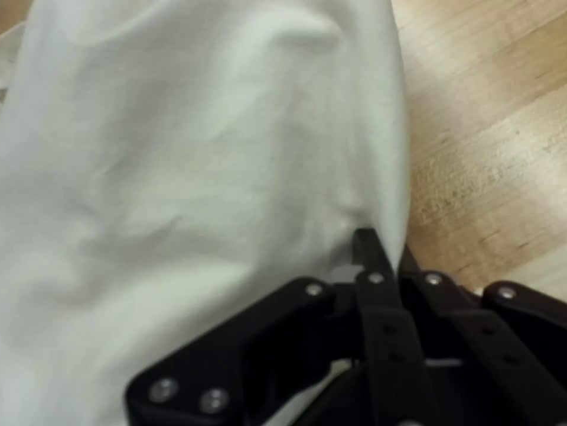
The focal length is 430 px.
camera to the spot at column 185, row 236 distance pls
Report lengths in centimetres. Maybe 17.9 centimetres.
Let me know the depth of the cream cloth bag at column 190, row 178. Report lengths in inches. 7.2 inches.
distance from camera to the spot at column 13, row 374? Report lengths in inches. About 7.2 inches.
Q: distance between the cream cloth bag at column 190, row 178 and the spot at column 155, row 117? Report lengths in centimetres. Somewhere around 3.1 centimetres.
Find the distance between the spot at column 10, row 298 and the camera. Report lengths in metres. Maybe 0.186 metres.
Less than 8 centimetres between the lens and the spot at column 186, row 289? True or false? false
